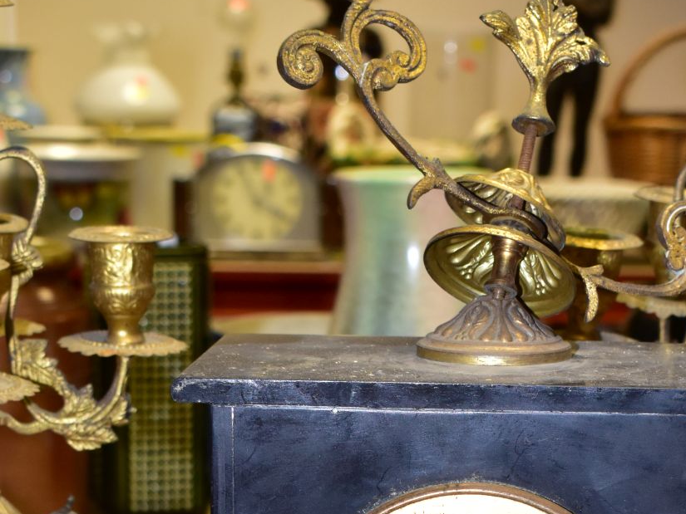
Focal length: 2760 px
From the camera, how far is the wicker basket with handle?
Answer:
2288mm
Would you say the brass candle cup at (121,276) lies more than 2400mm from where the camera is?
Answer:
No
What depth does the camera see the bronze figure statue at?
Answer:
2580mm
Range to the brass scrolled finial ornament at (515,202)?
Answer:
1059mm
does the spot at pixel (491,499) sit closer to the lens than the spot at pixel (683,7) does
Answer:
Yes
